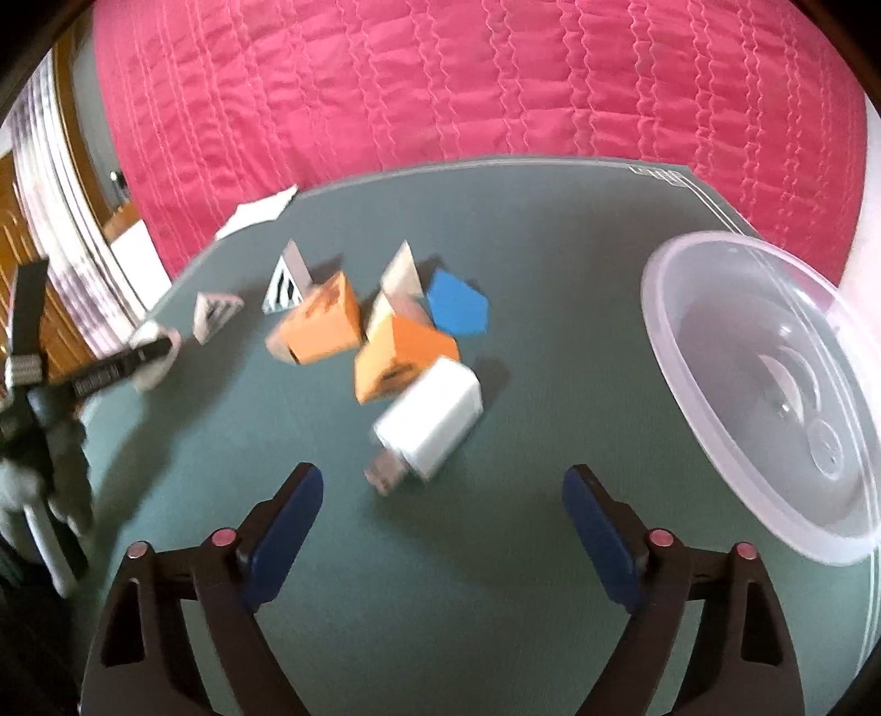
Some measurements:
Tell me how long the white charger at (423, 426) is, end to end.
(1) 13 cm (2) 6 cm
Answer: 2
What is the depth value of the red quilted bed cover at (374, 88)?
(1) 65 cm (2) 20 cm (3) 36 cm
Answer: 3
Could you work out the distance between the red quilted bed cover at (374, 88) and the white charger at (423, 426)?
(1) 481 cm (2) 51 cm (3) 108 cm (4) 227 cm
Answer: 2
